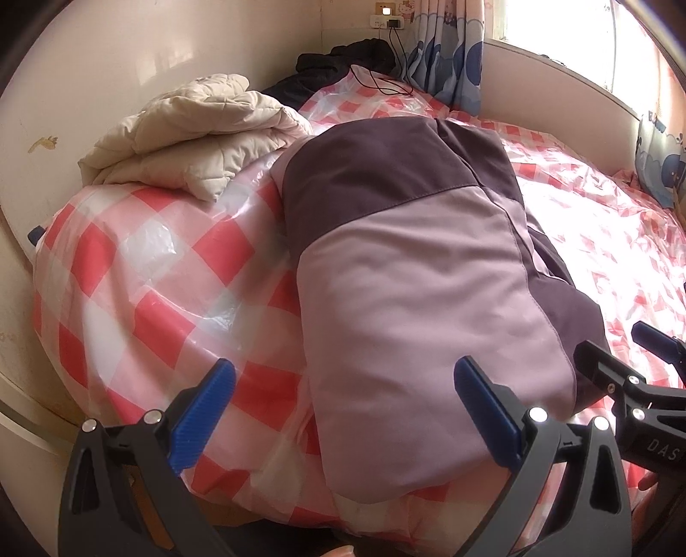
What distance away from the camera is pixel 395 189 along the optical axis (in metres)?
0.20

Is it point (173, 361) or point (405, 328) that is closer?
point (405, 328)

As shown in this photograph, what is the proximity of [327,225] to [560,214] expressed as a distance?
1.927ft

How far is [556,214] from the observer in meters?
0.45

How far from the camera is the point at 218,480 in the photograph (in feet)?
0.56

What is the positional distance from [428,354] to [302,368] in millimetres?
130

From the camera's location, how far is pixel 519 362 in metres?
0.13

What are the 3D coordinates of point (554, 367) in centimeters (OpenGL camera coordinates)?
(13.7, -5.3, -12.7)

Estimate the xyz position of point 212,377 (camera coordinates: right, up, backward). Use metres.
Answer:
(-0.053, -0.037, -0.094)

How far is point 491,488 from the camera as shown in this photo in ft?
0.48

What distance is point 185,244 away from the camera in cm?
22.9

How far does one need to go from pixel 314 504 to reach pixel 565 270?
314 millimetres

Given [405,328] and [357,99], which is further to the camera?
[357,99]

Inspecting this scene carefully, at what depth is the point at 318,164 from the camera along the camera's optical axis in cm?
24.8

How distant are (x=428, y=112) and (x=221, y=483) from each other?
1.02 m

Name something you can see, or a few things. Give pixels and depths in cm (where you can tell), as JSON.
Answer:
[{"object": "wall socket", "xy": [386, 19]}, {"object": "cream quilted coat", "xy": [201, 133], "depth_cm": 22.8}, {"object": "blue-patterned curtain", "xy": [446, 46]}]

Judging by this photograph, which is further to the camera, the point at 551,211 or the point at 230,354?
the point at 551,211

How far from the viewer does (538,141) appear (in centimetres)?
68.8
